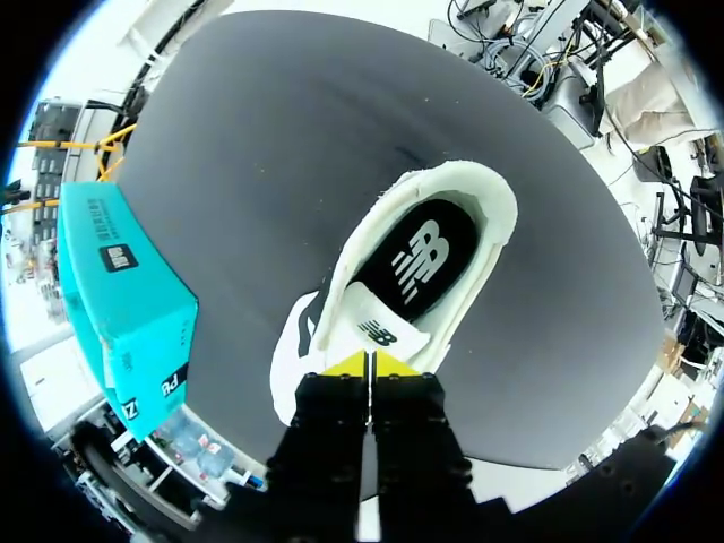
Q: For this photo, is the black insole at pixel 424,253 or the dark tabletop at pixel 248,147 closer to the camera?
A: the black insole
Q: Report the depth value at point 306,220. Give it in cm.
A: 21.8 centimetres
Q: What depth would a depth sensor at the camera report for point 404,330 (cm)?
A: 13.1 centimetres
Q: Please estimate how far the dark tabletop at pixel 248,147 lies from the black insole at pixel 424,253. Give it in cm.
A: 21.4 centimetres
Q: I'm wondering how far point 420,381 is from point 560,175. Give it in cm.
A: 25.0 centimetres
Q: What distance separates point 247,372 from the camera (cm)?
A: 26.3 centimetres
